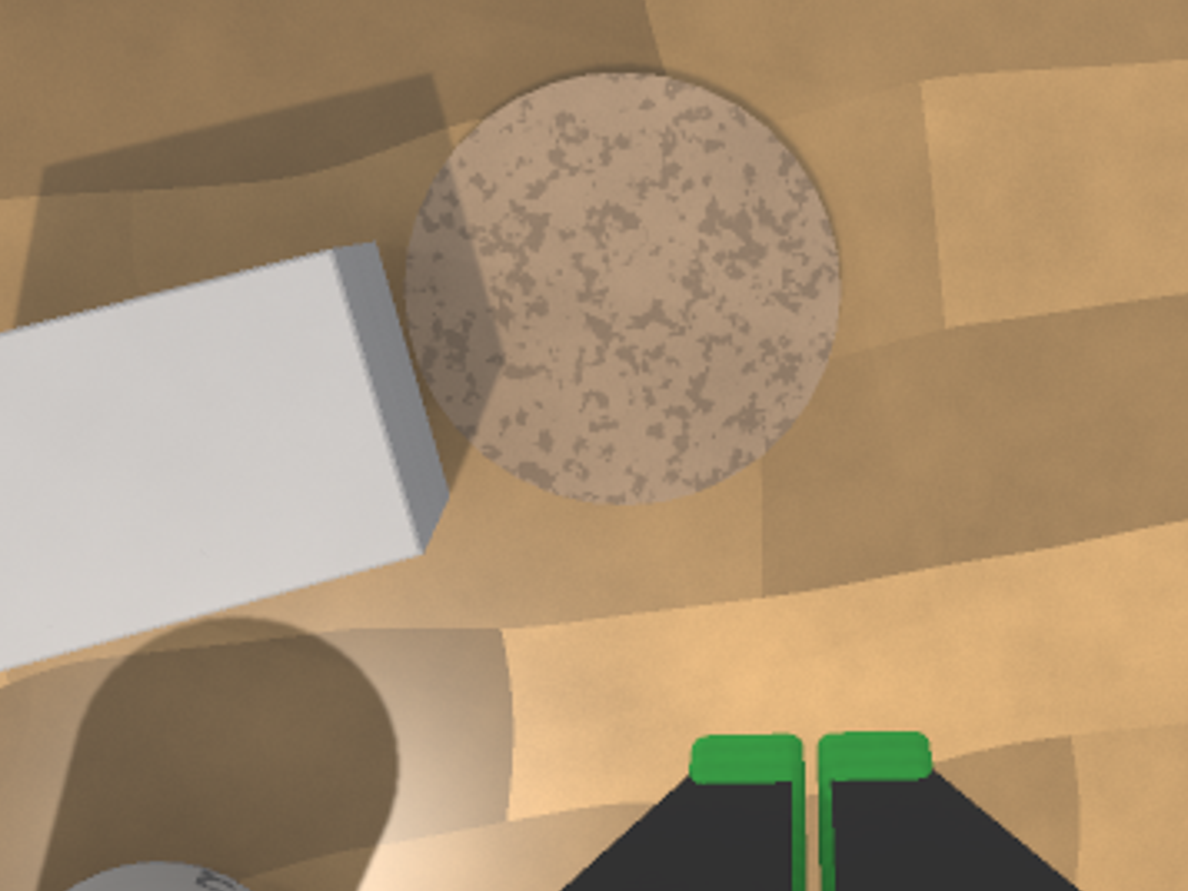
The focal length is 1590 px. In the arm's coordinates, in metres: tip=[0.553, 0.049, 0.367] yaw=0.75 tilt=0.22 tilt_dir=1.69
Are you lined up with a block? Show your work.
Block: at (178, 453)
Where the gripper would land: (649, 393)
Offset right in the image ≈ -0.091 m
Offset up in the image ≈ -0.001 m
Image right, in the arm's axes = (cos(yaw), sin(yaw)) = (cos(0.75), sin(0.75)) = (0.732, 0.682)
Image up, in the arm's axes = (-sin(yaw), cos(yaw)) = (-0.682, 0.732)
Move = offset right × image right + offset up × image up = -0.091 × (0.732, 0.682) + (-0.001) × (-0.682, 0.732) = (-0.066, -0.063) m
Target = tip + move = (0.553, 0.049) + (-0.066, -0.063) = (0.487, -0.014) m
Distance to move = √((-0.066)² + (-0.063)²) = 0.091 m
Lined up (within 0.02 m)? 0.091 ≥ 0.02, so no
